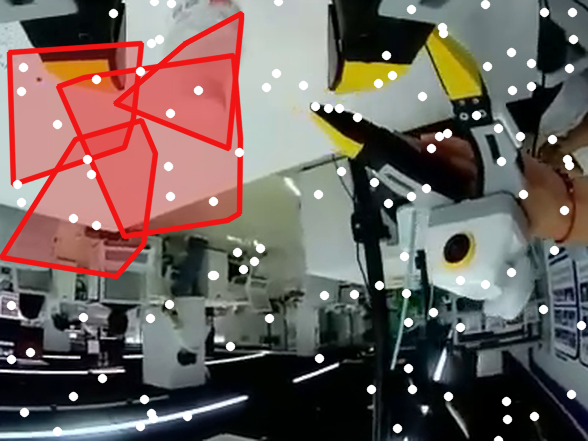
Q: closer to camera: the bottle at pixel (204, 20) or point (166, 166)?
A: The bottle at pixel (204, 20) is closer to the camera.
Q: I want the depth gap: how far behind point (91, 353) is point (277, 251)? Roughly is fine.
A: Around 2.1 metres, I think.
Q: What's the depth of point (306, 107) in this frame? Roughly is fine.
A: It's about 0.5 metres away.
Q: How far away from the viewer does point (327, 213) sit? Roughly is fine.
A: About 2.1 metres from the camera.
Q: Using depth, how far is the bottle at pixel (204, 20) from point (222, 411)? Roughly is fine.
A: About 5.1 metres, straight-line.
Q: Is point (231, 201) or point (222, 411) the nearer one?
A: Point (231, 201).
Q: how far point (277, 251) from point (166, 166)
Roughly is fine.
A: Around 4.2 metres, point to point.
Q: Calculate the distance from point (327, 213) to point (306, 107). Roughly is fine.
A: roughly 1.6 metres
